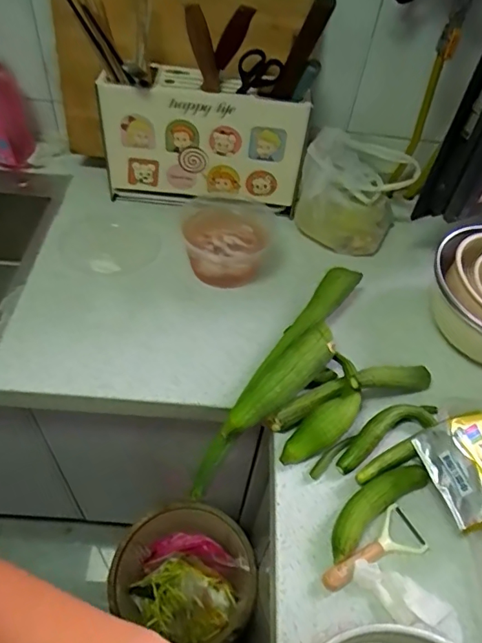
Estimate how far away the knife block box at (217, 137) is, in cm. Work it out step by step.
Opposite edges: (101, 128), (304, 147)
Real span ≈ 37.4 cm
Apparent span = √((304 − 101)² + (147 − 128)²) = 204 px
Focal length ≈ 490 px
Distance from the camera = focal length × real span ÷ apparent span = 490 × 37.4 ÷ 204 = 89.8 cm
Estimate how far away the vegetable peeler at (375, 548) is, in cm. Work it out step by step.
Opposite edges: (331, 591), (406, 516)
Real span ≈ 12.6 cm
Apparent span = √((406 − 331)² + (591 − 516)²) = 106 px
Distance from the camera = focal length × real span ÷ apparent span = 490 × 12.6 ÷ 106 = 58.2 cm
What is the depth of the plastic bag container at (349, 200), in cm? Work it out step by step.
Opposite edges: (371, 143), (333, 251)
Real span ≈ 21.1 cm
Apparent span = √((371 − 333)² + (251 − 143)²) = 114 px
Distance from the camera = focal length × real span ÷ apparent span = 490 × 21.1 ÷ 114 = 90.7 cm
